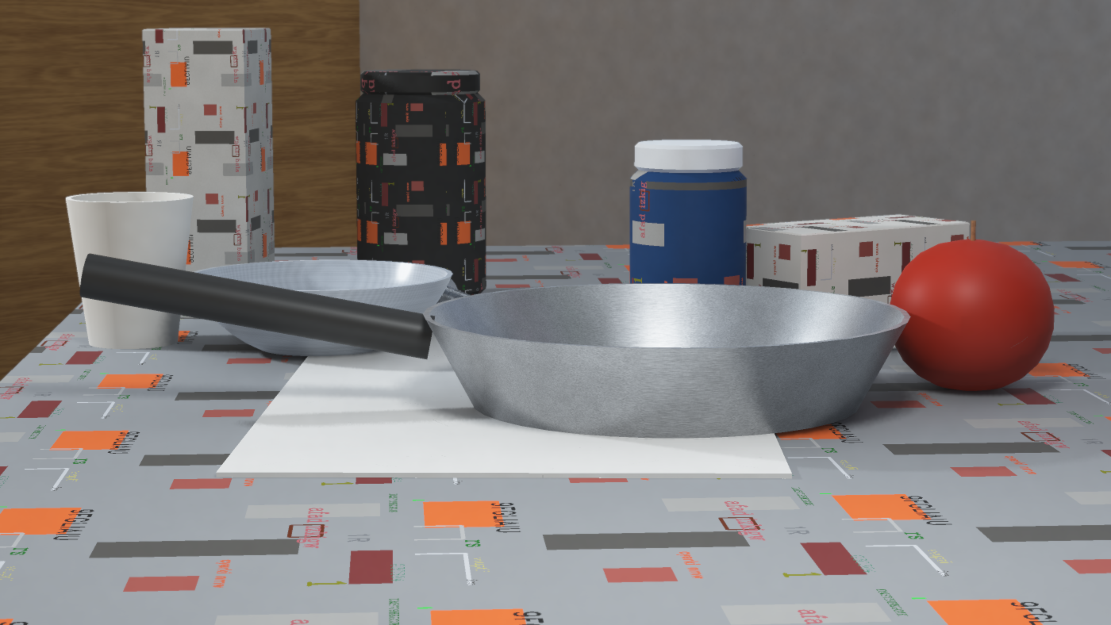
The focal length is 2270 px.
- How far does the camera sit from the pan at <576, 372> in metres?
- roughly 1.03 metres
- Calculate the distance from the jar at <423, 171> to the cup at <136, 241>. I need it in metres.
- roughly 0.25 metres
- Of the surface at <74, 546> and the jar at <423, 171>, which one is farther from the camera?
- the jar at <423, 171>
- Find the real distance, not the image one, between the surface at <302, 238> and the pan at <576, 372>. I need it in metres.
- roughly 4.37 metres
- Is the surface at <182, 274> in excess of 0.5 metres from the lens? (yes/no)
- yes
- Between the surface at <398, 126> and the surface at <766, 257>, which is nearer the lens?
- the surface at <766, 257>
